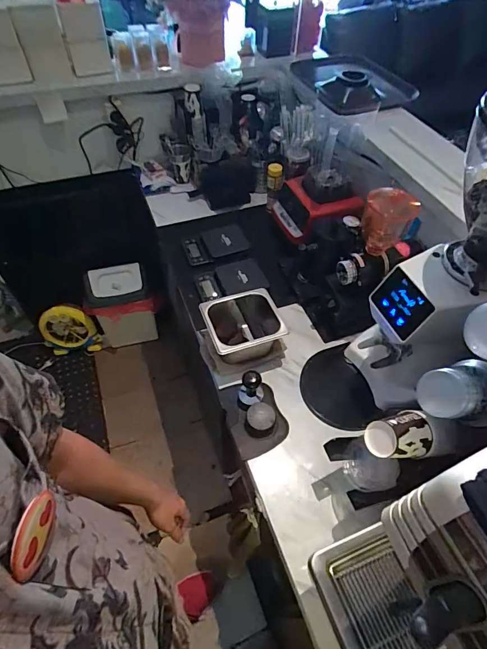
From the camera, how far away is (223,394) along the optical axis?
2.873 ft

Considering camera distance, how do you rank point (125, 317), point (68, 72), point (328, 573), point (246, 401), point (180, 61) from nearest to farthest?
point (328, 573), point (246, 401), point (68, 72), point (180, 61), point (125, 317)

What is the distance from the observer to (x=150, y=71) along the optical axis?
122.5cm

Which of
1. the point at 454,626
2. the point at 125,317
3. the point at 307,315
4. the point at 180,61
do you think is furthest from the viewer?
the point at 125,317

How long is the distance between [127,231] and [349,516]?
1229 millimetres

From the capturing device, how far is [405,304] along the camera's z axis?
26.44 inches

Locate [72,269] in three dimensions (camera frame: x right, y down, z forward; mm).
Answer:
(-682, -218, 1513)

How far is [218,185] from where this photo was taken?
4.280 ft

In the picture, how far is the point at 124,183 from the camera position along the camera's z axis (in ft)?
4.496

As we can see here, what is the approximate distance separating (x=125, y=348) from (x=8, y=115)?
3.220 ft

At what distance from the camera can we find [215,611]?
1.211 meters

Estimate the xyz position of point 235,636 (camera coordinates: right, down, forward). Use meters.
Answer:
(-0.025, 0.959, 1.169)

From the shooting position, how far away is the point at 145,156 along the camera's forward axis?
1.329 metres

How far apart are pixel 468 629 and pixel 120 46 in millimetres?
1566

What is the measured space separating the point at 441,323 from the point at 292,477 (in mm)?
415

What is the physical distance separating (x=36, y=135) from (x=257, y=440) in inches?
45.08

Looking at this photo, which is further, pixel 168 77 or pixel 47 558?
pixel 168 77

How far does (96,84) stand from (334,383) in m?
1.195

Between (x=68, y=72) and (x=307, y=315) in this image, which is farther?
(x=68, y=72)

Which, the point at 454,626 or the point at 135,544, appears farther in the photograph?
the point at 135,544

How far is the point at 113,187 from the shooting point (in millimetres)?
1384

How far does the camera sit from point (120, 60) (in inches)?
48.42

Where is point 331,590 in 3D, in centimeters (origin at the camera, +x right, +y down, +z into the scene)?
(12.0, 36.4, 51.9)
